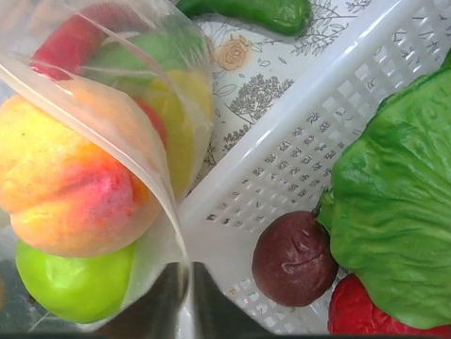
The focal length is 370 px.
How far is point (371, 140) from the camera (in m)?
0.175
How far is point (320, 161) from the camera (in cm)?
23.2
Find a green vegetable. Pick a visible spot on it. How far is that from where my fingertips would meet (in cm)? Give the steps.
Where the fingertips would meet: at (185, 271), depth ≈ 14.9 cm
Green vegetable: at (406, 212), depth ≈ 16.8 cm
Forward = object depth − fingertip depth = 16.8 − 14.9 = 1.9 cm
Right of the fingertips ≈ 10.1 cm
Down from the fingertips ≈ -2.4 cm
Straight-line distance = √(forward² + right² + down²) = √(1.9² + 10.1² + (-2.4)²) = 10.6 cm
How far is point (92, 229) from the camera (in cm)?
14.2
